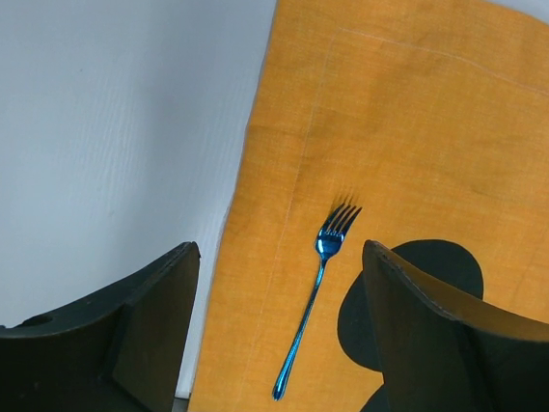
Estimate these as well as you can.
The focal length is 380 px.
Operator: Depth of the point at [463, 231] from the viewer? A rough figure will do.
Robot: 0.33 metres
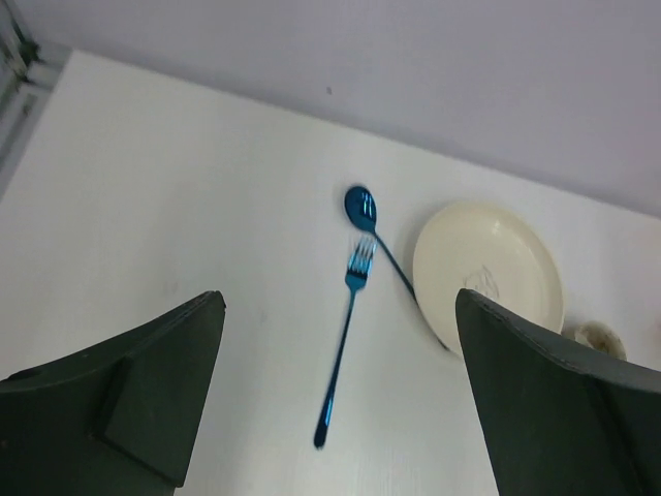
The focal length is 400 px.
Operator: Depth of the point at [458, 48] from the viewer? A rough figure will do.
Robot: 0.39 metres
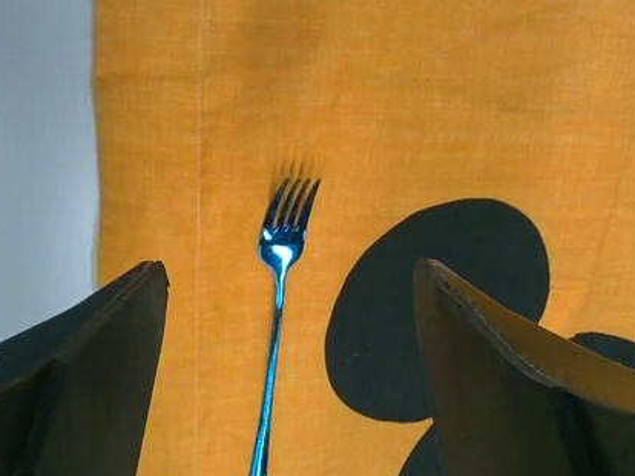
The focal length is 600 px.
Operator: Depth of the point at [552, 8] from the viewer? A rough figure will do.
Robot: 0.30 metres
